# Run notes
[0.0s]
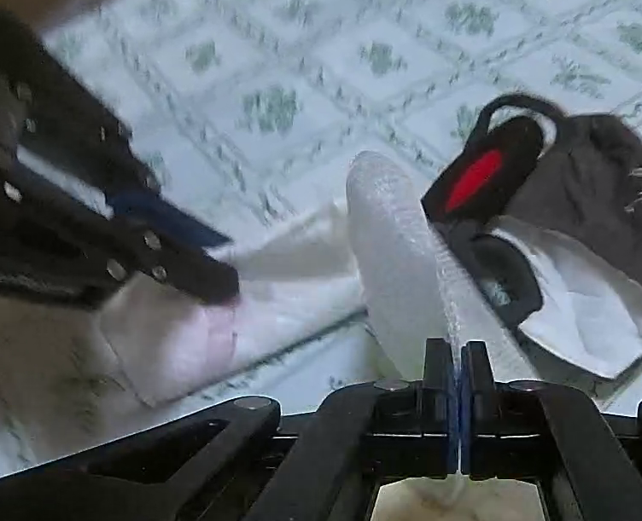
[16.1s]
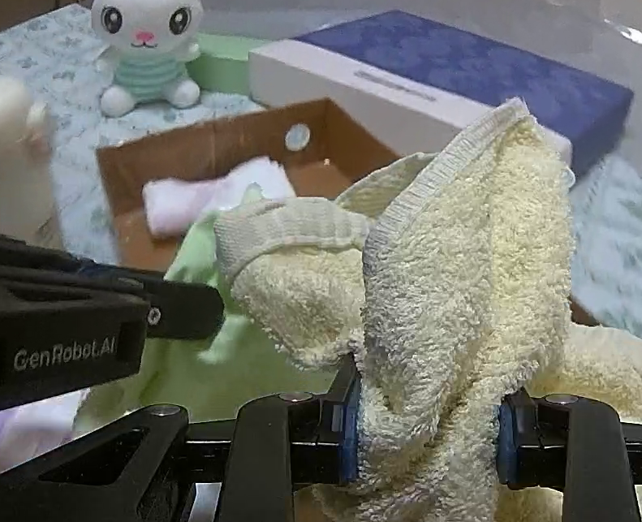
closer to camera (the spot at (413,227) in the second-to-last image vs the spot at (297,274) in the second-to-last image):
The spot at (413,227) in the second-to-last image
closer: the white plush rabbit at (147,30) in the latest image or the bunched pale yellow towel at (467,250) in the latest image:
The bunched pale yellow towel
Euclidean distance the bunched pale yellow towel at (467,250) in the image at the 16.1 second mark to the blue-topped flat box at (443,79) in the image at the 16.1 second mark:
51.6 cm
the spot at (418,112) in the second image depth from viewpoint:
52.6 cm
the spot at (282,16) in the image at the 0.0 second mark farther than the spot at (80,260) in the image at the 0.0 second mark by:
27.8 cm
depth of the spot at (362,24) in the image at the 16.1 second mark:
72.7 cm
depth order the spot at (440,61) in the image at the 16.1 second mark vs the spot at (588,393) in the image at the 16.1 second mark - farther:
The spot at (440,61) in the image at the 16.1 second mark
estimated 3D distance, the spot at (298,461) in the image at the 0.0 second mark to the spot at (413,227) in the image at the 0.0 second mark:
8.8 cm
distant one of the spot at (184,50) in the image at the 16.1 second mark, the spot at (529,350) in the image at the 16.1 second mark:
The spot at (184,50) in the image at the 16.1 second mark
